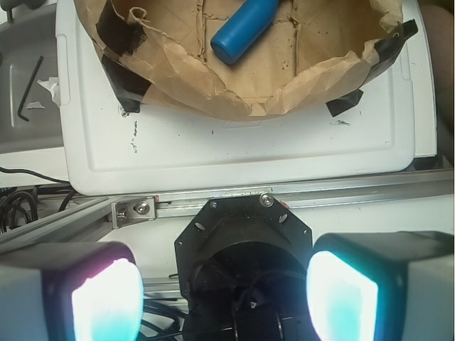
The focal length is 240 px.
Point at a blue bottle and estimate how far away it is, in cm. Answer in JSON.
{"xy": [253, 17], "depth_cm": 25.2}
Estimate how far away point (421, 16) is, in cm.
26.0
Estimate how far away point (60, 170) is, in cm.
32.2
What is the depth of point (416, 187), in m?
0.266
